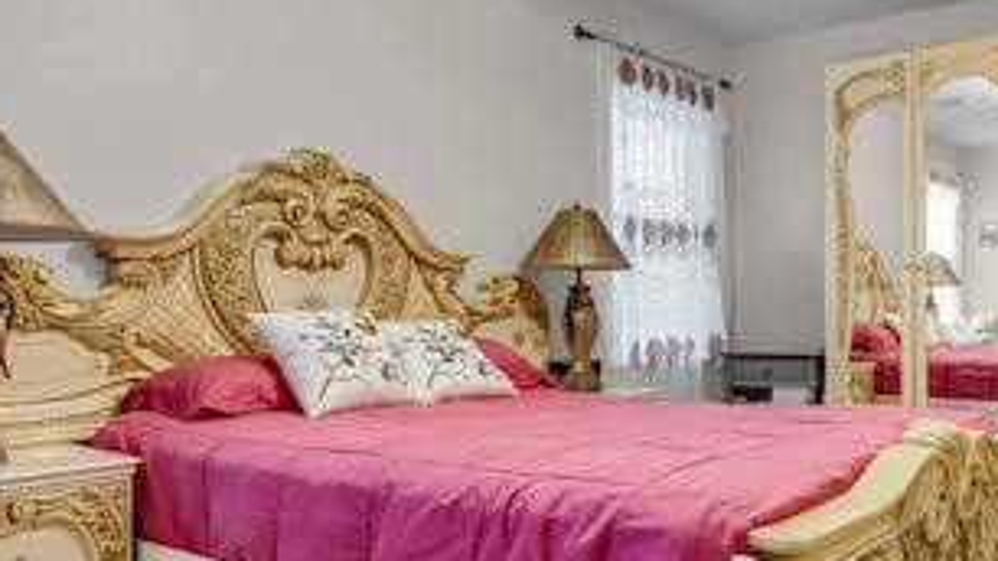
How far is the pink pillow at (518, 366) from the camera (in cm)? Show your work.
Edge pixels: (475, 334), (548, 388)
Physical size: about 35.1 cm
Apparent size = sqrt((548 - 475)^2 + (388 - 334)^2) = 91 px
Focal length: about 970 px
Depth = focal length * physical size / apparent size = 970 * 35.1 / 91 = 374.1 cm
